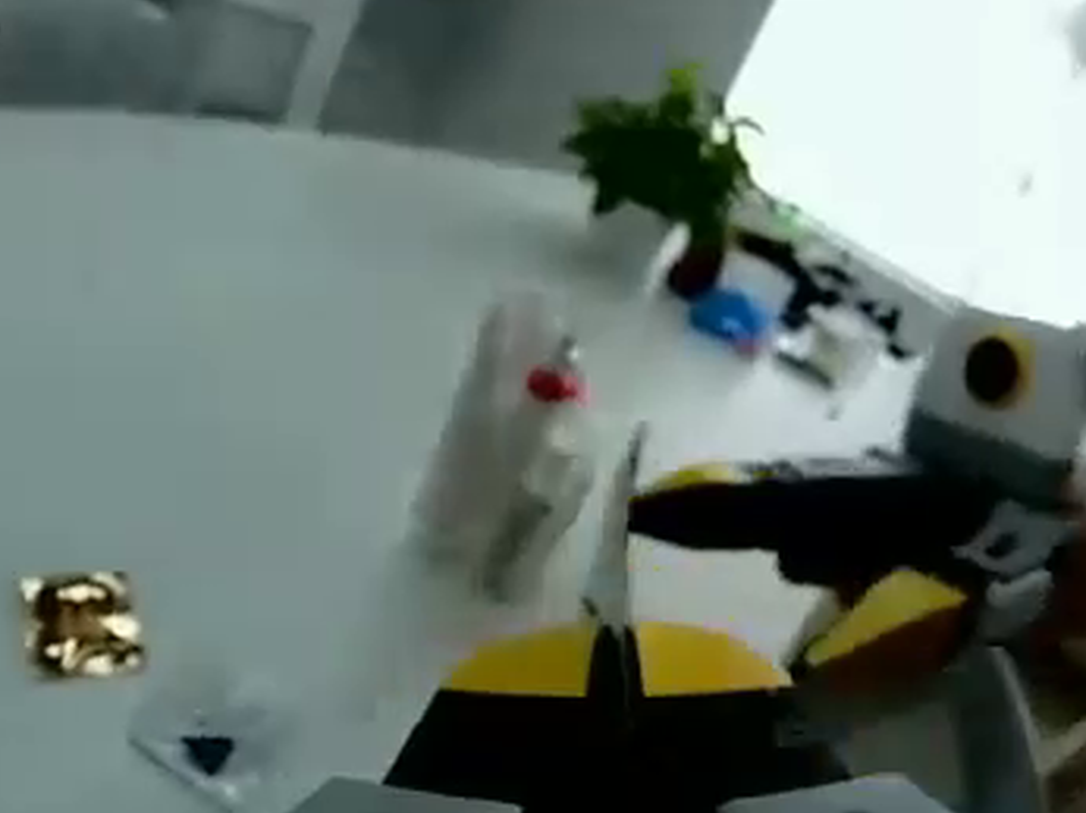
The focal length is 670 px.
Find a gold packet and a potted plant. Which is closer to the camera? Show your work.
Gold packet: pixel (83, 632), depth ≈ 23.2 cm
Potted plant: pixel (663, 155), depth ≈ 107.1 cm
Comparison: 23.2 < 107.1
Closer: gold packet
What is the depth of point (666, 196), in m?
1.052
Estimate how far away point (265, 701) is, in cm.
26.0
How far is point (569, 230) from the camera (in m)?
1.288
